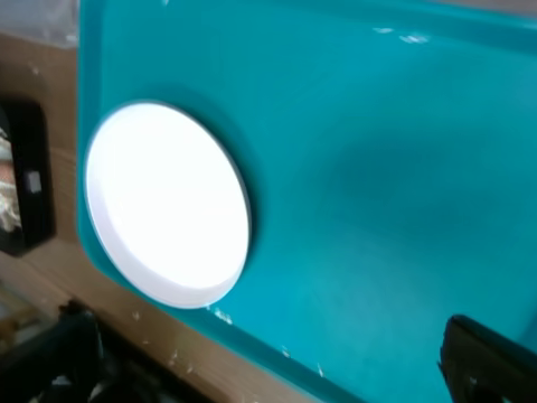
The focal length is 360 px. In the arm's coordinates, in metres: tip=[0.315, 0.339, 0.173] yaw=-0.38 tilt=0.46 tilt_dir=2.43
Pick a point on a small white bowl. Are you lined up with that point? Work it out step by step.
Small white bowl: pixel (167, 202)
Spot straight below the gripper: (381, 185)
Gap right in the image ≈ -0.187 m
Gap up in the image ≈ -0.035 m
Image right, in the arm's axes = (cos(yaw), sin(yaw)) = (cos(-0.38), sin(-0.38)) = (0.929, -0.371)
Image up, in the arm's axes = (-sin(yaw), cos(yaw)) = (0.371, 0.929)
Move = gap right · image right + gap up · image up = -0.187 · (0.929, -0.371) + (-0.035) · (0.371, 0.929) = (-0.187, 0.037) m
Target = tip + move = (0.315, 0.339) + (-0.187, 0.037) = (0.128, 0.376) m
Distance to move = √((-0.187)² + 0.037²) = 0.191 m
Lined up (within 0.02 m)? 0.191 ≥ 0.02, so no
